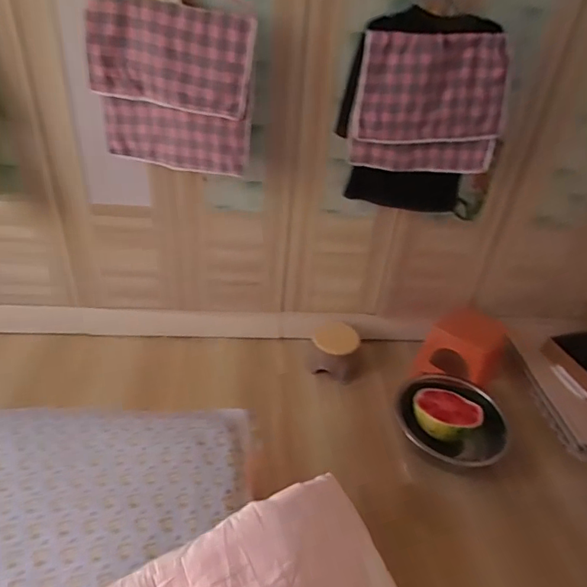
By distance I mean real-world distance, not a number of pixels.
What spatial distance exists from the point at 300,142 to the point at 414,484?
4.269 ft

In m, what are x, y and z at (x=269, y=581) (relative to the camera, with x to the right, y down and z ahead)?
(-0.019, 0.232, 0.372)

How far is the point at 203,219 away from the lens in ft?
5.78

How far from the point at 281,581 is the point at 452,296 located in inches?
69.66

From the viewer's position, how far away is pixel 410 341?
2.03 meters

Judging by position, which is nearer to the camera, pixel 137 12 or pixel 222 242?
pixel 137 12

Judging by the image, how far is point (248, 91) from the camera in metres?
1.38

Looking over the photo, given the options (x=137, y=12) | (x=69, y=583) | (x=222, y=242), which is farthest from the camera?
(x=222, y=242)

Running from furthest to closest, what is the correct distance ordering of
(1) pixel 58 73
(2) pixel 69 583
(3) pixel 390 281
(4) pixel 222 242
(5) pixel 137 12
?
(3) pixel 390 281 > (4) pixel 222 242 > (1) pixel 58 73 > (5) pixel 137 12 > (2) pixel 69 583

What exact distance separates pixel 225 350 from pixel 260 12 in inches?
51.84

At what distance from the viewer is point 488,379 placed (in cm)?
203.3

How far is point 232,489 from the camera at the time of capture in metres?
0.90

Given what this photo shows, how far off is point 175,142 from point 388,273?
1038 mm

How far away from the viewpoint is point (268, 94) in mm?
1512

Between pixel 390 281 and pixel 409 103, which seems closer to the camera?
pixel 409 103

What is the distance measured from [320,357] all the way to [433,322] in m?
0.52

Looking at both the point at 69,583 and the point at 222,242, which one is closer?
the point at 69,583

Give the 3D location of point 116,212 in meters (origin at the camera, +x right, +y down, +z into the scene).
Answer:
(-0.656, -0.301, 1.717)

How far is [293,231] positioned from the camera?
6.117 ft

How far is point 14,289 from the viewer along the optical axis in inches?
78.87

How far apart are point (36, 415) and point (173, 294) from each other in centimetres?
99.2

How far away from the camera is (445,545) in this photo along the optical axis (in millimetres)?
1610

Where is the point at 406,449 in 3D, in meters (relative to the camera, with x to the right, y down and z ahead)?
(0.444, 0.611, 1.817)
